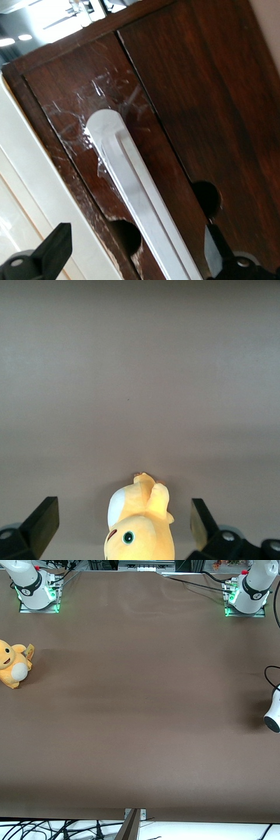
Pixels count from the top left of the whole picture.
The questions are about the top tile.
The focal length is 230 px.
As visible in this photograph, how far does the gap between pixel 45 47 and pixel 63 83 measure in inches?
1.18

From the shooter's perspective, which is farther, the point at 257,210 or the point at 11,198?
the point at 257,210

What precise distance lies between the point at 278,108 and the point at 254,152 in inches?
1.87

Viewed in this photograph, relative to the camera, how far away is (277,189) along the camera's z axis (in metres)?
0.214

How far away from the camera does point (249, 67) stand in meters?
0.196

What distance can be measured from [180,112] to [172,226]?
0.096m

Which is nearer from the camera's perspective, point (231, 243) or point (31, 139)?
point (31, 139)

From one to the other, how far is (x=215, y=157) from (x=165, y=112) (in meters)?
0.062

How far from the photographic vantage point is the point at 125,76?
0.188 meters

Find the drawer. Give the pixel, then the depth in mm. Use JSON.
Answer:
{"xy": [198, 116], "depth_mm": 197}

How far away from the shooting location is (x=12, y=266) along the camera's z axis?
99 millimetres

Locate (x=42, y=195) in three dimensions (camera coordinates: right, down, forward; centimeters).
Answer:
(-8.2, 4.7, 19.5)

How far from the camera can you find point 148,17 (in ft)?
0.604

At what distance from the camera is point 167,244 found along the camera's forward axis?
0.183 meters

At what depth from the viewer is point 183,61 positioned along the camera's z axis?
0.190 metres

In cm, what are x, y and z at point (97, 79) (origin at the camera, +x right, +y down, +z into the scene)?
(-3.5, -4.9, 18.7)

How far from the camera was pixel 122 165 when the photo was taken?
0.171 m
